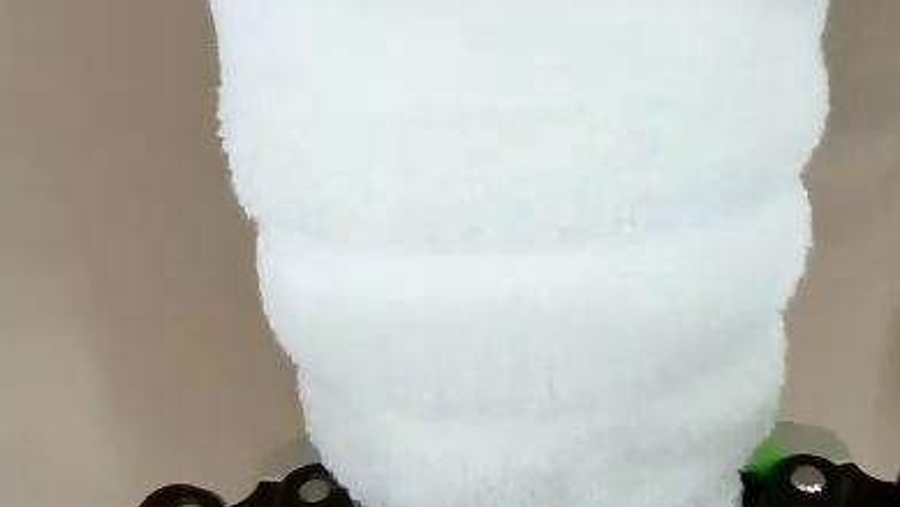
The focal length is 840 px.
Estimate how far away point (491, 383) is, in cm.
8.6
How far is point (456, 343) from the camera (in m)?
0.08
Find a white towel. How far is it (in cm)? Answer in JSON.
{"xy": [524, 246], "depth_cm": 8.2}
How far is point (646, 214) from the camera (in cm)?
8.4
